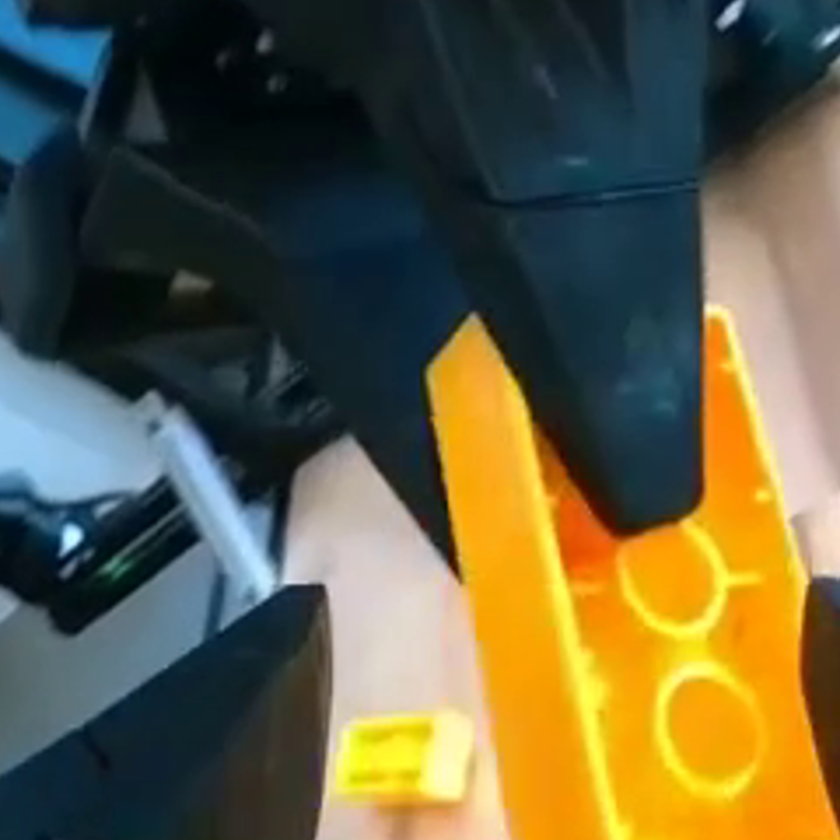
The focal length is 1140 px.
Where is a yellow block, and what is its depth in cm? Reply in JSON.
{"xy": [404, 754], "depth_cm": 48.0}
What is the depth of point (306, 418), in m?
0.722
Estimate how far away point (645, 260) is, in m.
0.123
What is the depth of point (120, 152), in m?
0.164
